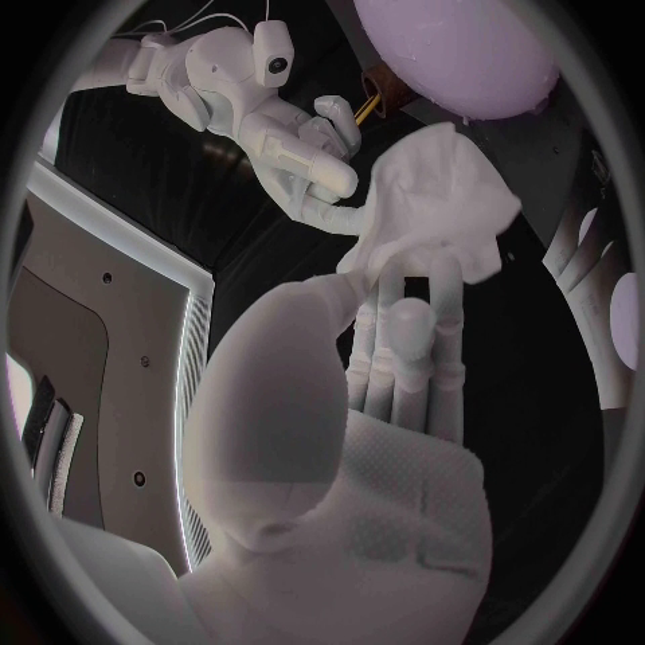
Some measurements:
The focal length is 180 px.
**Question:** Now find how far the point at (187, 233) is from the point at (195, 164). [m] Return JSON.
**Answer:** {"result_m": 0.470}

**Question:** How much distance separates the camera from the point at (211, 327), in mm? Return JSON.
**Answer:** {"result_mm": 1251}

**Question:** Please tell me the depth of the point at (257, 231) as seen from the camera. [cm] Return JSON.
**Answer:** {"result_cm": 112.1}

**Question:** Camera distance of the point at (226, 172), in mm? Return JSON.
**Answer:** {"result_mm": 851}

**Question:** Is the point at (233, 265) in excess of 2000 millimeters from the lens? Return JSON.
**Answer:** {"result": false}

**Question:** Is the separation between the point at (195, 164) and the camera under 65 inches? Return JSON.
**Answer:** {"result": true}

